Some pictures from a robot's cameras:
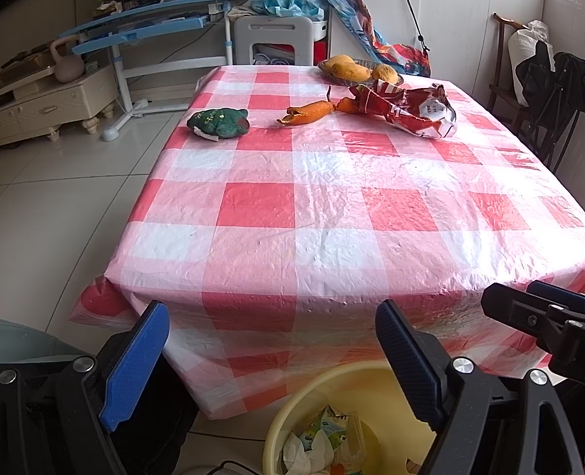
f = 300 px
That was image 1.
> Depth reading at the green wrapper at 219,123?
Close to 10.9 inches.
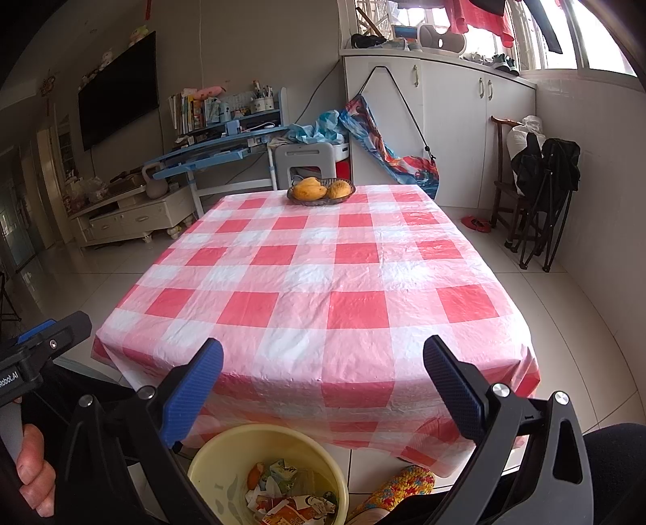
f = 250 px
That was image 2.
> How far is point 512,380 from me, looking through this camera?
The camera is 6.4 inches from point 512,380.
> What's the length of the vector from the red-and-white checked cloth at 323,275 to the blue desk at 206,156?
The distance is about 42.6 inches.
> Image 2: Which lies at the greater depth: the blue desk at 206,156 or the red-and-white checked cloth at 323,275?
That's the blue desk.
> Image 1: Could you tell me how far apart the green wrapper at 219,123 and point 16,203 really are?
They're about 48.1 inches apart.
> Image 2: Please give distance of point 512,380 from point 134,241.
Roughly 88.0 inches in a straight line.
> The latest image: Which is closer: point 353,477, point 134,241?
Point 353,477 is closer to the camera.
